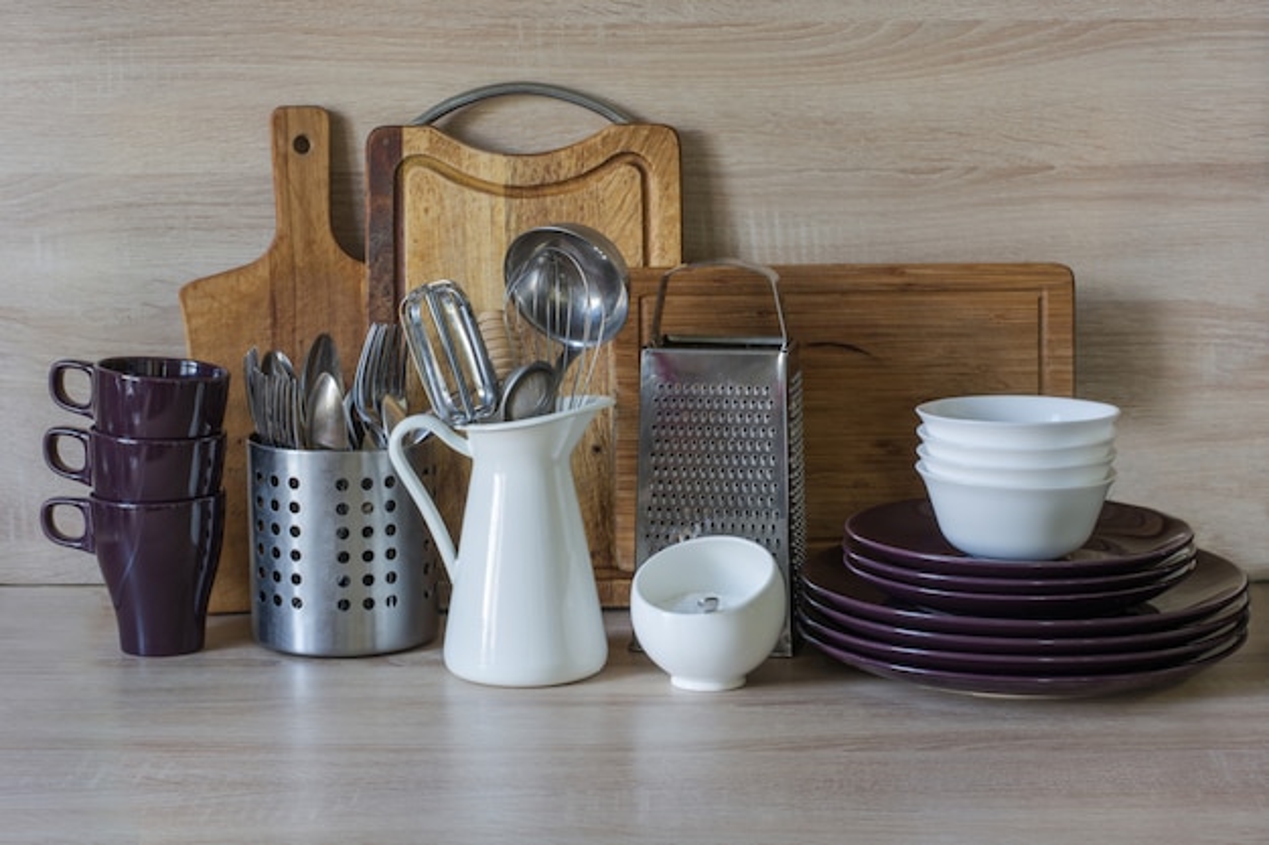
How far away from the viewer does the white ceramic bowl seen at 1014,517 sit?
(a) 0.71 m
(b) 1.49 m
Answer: (b)
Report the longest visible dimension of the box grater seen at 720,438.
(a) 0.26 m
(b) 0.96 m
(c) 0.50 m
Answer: (a)
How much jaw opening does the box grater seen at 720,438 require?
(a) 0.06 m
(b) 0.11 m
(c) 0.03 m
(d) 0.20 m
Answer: (b)
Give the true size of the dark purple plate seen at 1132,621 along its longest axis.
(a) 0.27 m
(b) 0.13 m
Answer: (a)
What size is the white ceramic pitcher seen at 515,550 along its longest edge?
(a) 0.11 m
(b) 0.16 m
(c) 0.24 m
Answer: (b)
